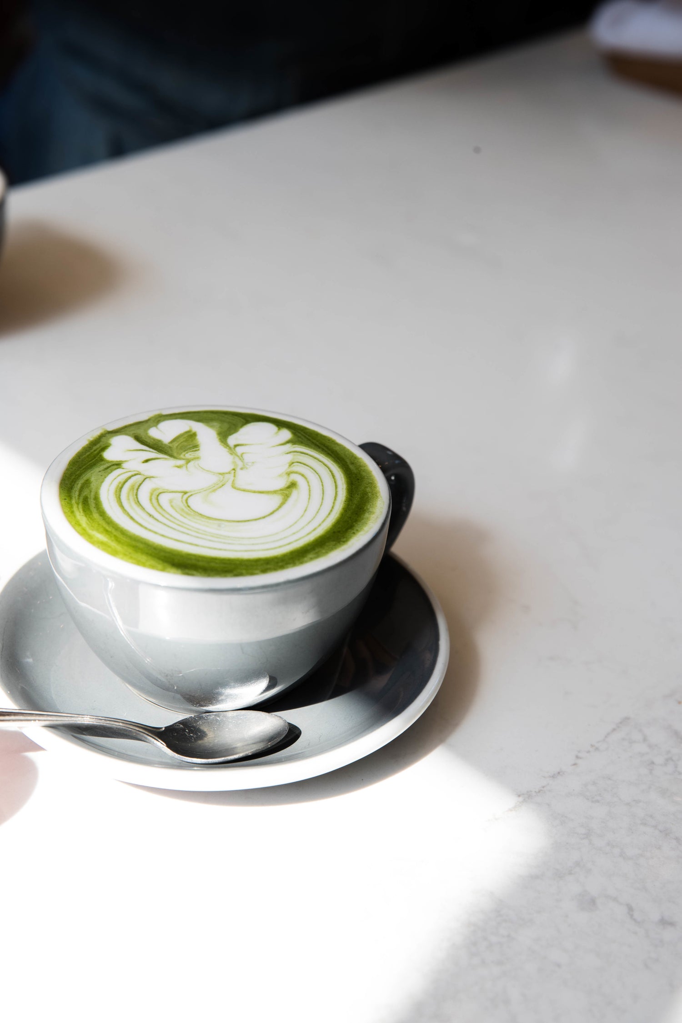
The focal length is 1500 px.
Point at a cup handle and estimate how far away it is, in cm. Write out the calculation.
Pixel: (395, 486)
Opposite edges: (383, 444), (397, 538)
Apparent size = √((397 − 383)² + (538 − 444)²) = 95 px
True size ≈ 3.2 cm
Distance = focal length × true size ÷ apparent size = 1500 × 3.2 ÷ 95 = 50.5 cm
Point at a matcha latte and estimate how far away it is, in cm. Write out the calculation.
Pixel: (219, 492)
Opposite edges: (59, 489), (384, 498)
Apparent size = √((384 − 59)² + (498 − 489)²) = 325 px
True size ≈ 10.1 cm
Distance = focal length × true size ÷ apparent size = 1500 × 10.1 ÷ 325 = 46.6 cm
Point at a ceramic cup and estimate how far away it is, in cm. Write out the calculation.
Pixel: (219, 612)
Opposite edges: (75, 621), (372, 578)
Apparent size = √((372 − 75)² + (621 − 578)²) = 300 px
True size ≈ 8.9 cm
Distance = focal length × true size ÷ apparent size = 1500 × 8.9 ÷ 300 = 44.5 cm
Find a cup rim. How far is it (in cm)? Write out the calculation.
Pixel: (181, 579)
Opposite edges: (43, 512), (387, 521)
Apparent size = √((387 − 43)² + (521 − 512)²) = 344 px
True size ≈ 10.0 cm
Distance = focal length × true size ÷ apparent size = 1500 × 10.0 ÷ 344 = 43.6 cm
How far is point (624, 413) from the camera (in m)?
0.709
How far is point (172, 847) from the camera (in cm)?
44.5
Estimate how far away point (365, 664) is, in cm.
48.9
